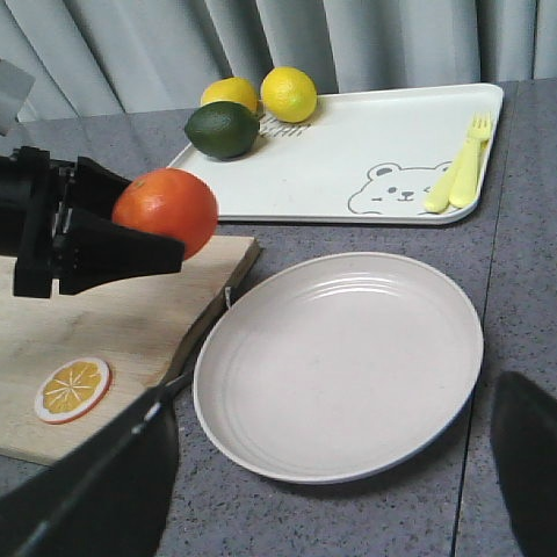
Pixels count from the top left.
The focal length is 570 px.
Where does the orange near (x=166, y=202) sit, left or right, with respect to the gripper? Going by the photo, left.
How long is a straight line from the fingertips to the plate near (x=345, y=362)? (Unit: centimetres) Approximately 28.8 cm.
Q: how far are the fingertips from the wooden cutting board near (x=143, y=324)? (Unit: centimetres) It measures 38.2 cm.
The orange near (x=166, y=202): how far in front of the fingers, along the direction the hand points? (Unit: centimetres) 26.4 cm from the fingertips.
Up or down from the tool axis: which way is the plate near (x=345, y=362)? To aim directly at the plate near (x=345, y=362), the end effector must shift, in its own frame, down.
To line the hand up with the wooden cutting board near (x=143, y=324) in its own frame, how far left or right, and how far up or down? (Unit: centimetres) Move the gripper 15.7 cm to the left and 13.8 cm down.
